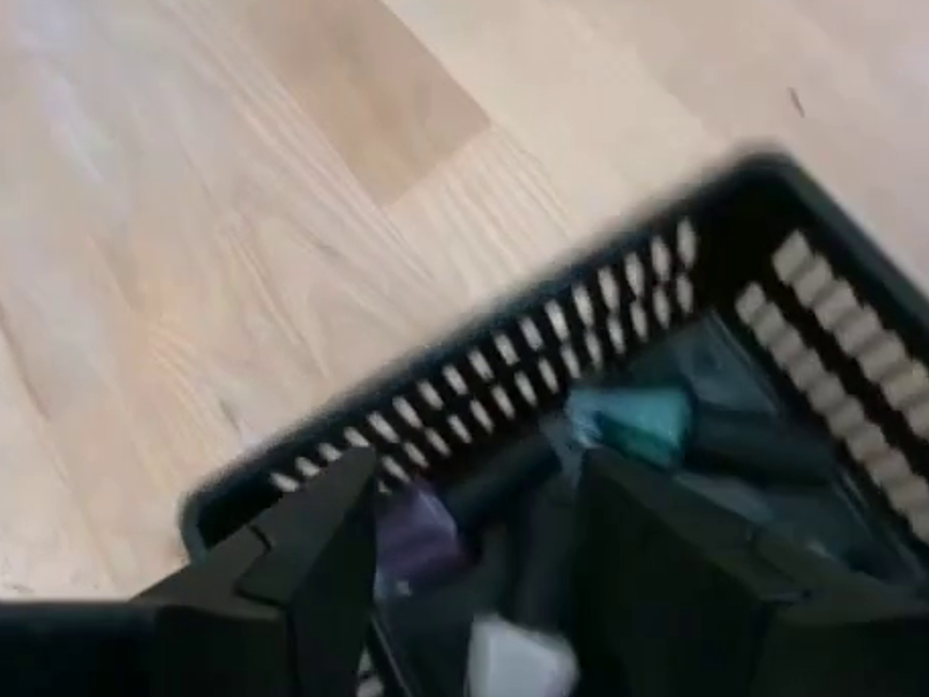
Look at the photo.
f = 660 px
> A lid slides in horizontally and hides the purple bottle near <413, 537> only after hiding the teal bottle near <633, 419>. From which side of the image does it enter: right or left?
Right
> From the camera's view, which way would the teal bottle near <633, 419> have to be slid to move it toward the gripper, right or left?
Left
